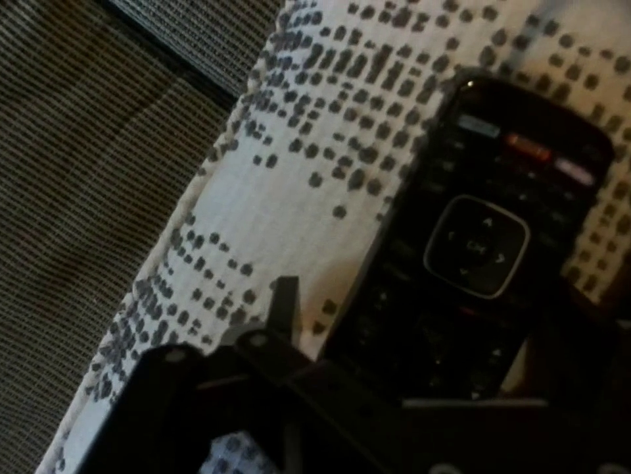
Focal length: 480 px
1. Work out how far point (223, 90) is from the camera's viewpoint.
337 millimeters
2. Report the point-to-point distance between point (202, 185) and point (223, 90).
159 millimeters
3. quick q: point (71, 327) under 200 millimeters from the cam?
No
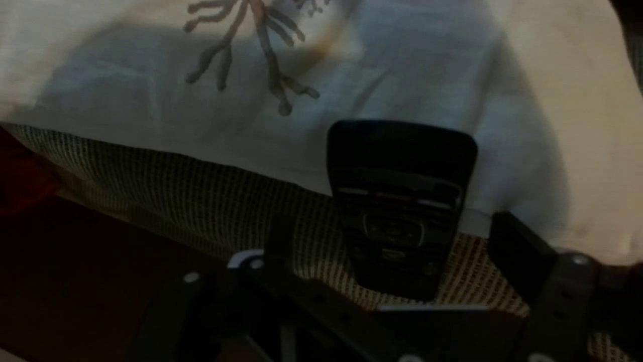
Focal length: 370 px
4. Work out how far point (228, 75) is from the camera's viewpoint.
150 millimeters
5. Report the point-to-point distance between point (439, 113) and point (304, 44).
62 millimeters
6. quick q: point (553, 205) under 75 millimeters from the cam?
No
